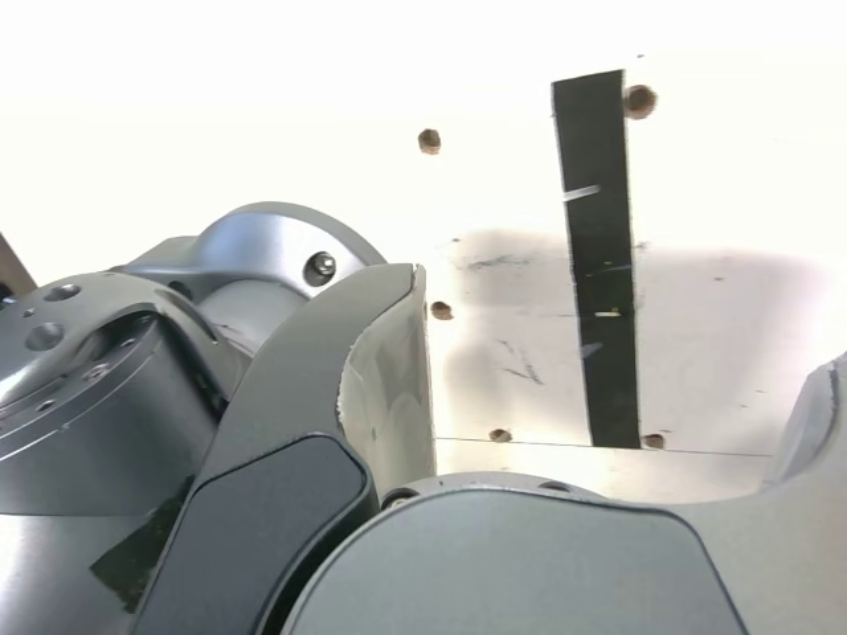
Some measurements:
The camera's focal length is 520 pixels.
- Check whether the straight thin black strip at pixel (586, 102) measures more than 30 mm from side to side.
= nope
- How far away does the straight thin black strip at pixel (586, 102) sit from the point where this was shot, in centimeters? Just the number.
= 15.3
